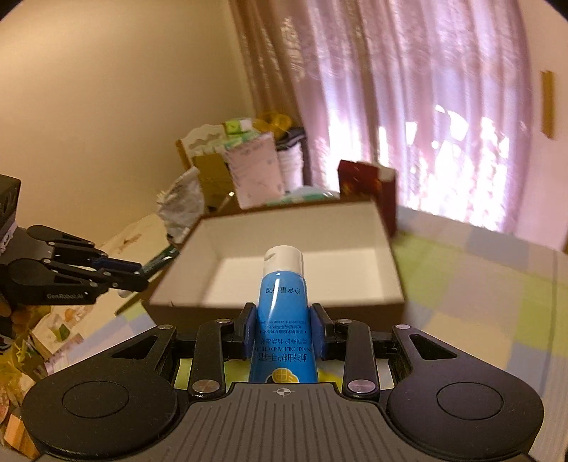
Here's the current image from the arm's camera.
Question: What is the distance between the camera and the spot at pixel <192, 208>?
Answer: approx. 1.25 metres

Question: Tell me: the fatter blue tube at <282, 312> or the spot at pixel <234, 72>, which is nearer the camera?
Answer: the fatter blue tube at <282, 312>

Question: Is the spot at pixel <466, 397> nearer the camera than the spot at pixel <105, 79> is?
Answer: yes

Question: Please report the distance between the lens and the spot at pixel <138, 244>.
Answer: approx. 1.35 metres

